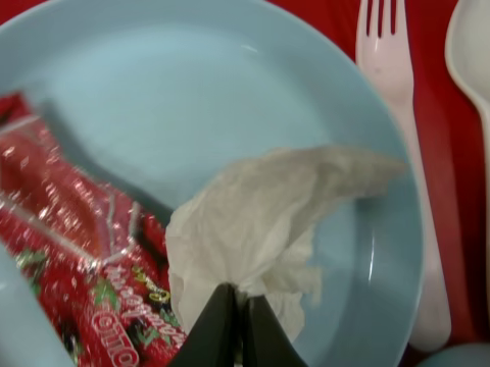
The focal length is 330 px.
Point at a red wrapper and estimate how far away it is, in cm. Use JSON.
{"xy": [81, 234], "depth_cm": 11.1}
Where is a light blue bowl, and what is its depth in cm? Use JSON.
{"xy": [183, 85], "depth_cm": 13.6}
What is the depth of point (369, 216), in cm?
13.5
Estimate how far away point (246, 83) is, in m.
0.137
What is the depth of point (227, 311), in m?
0.075
